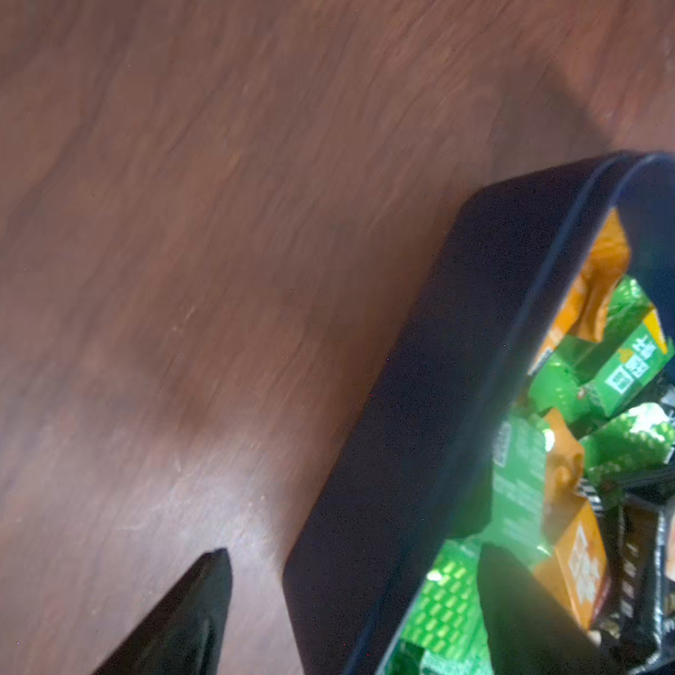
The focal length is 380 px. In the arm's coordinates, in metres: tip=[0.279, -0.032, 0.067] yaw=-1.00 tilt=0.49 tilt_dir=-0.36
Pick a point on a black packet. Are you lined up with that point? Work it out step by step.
Black packet: at (671, 512)
Spot straight below the gripper: (306, 463)
Error right in the image ≈ 0.131 m
Error up in the image ≈ -0.021 m
Image right, in the arm's axes = (cos(yaw), sin(yaw)) = (cos(-1.00), sin(-1.00)) = (0.540, -0.841)
Image up, in the arm's axes = (-sin(yaw), cos(yaw)) = (0.841, 0.540)
Move = error right × image right + error up × image up = 0.131 × (0.540, -0.841) + (-0.021) × (0.841, 0.540) = (0.053, -0.122) m
New position = tip + move = (0.279, -0.032) + (0.053, -0.122) = (0.332, -0.154) m
Length of the move = √(0.053² + (-0.122)²) = 0.133 m
Lined up (within 0.02 m)? 0.133 ≥ 0.02, so no
